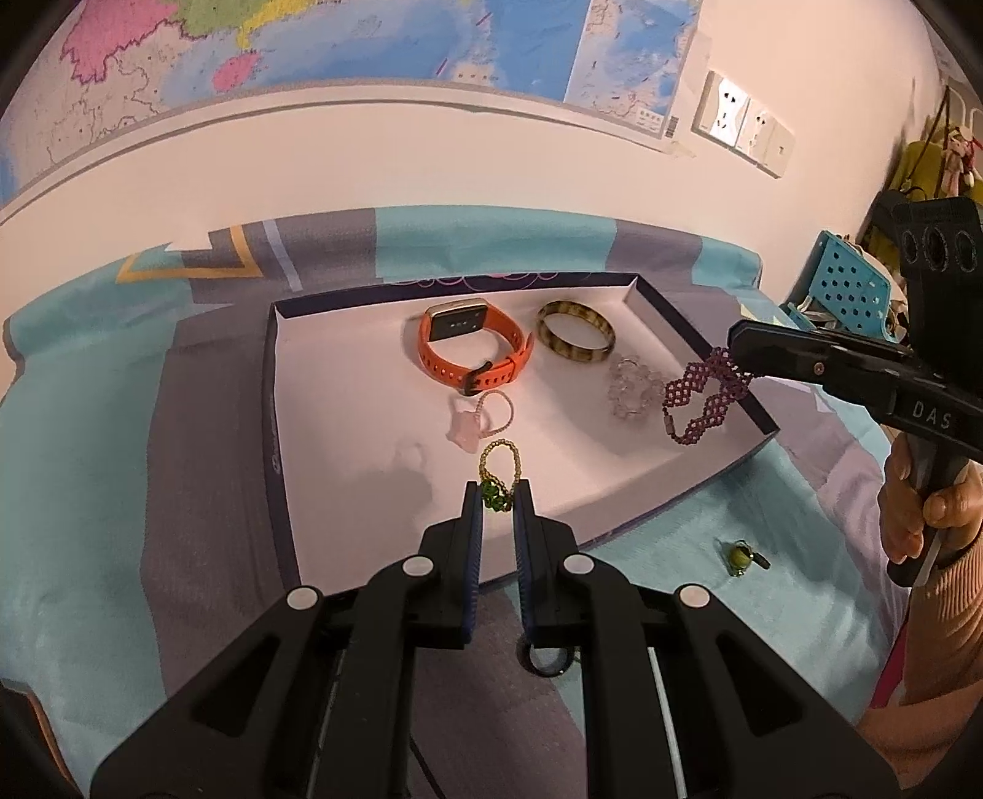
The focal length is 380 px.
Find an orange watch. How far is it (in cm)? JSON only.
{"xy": [448, 320], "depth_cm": 23.2}
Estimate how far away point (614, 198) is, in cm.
35.9
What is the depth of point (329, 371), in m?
0.20
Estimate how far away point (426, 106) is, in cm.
23.0
